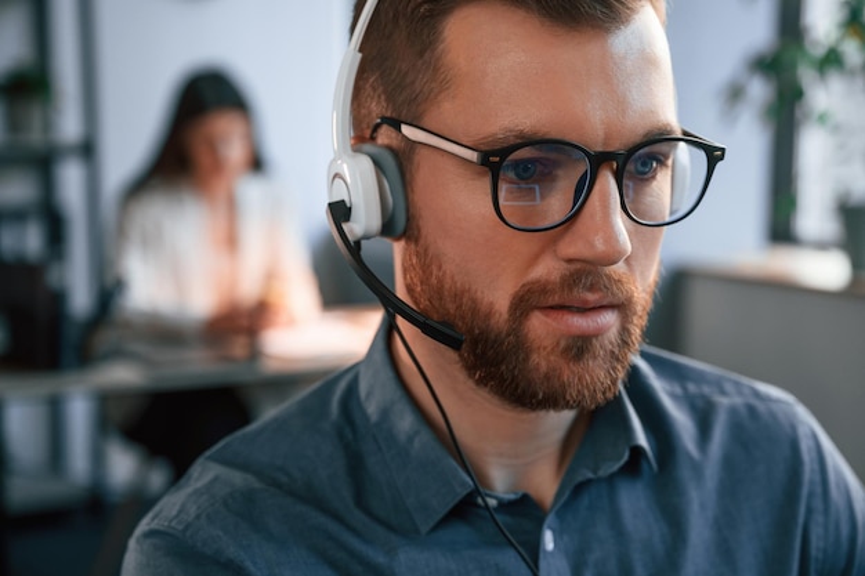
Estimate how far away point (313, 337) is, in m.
2.553
